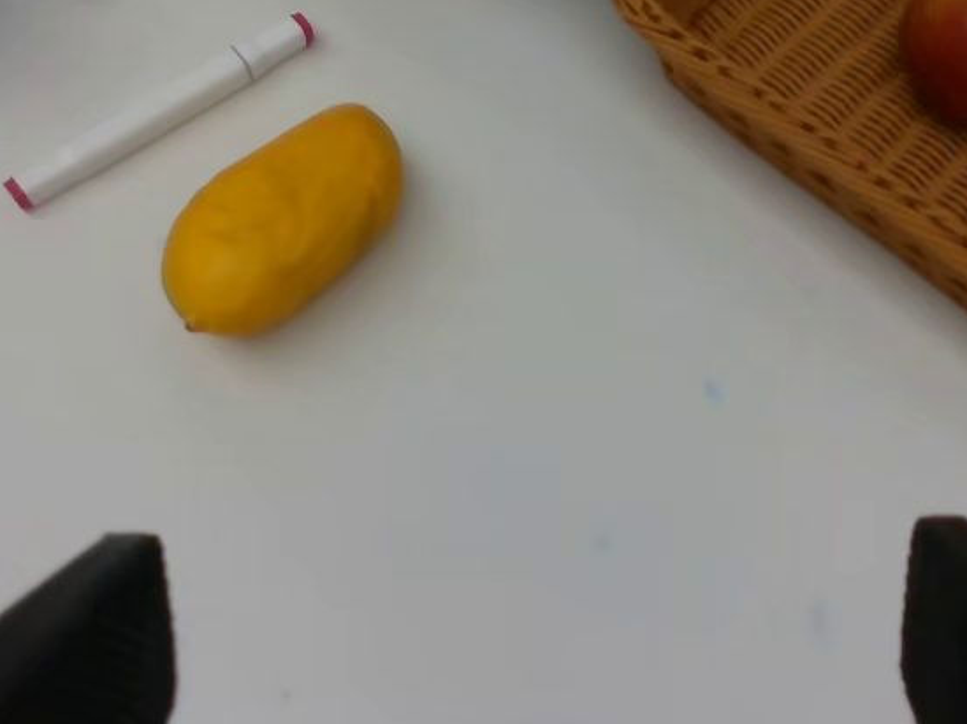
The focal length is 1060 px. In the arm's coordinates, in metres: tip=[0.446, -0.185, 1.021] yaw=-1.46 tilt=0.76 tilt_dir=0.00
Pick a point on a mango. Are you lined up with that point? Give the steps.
Mango: at (282, 215)
Spot straight below the gripper: (436, 676)
Gap right in the picture ≈ -0.063 m
Gap up in the picture ≈ 0.166 m
Picture right, in the arm's axes = (cos(yaw), sin(yaw)) = (cos(-1.46), sin(-1.46)) = (0.111, -0.994)
Picture up, in the arm's axes = (-sin(yaw), cos(yaw)) = (0.994, 0.111)
Move = gap right × picture right + gap up × picture up = -0.063 × (0.111, -0.994) + 0.166 × (0.994, 0.111) = (0.158, 0.081) m
New position = tip + move = (0.446, -0.185) + (0.158, 0.081) = (0.604, -0.104) m
Distance to move = √(0.158² + 0.081²) = 0.178 m
Lined up (within 0.02 m)? 0.178 ≥ 0.02, so no
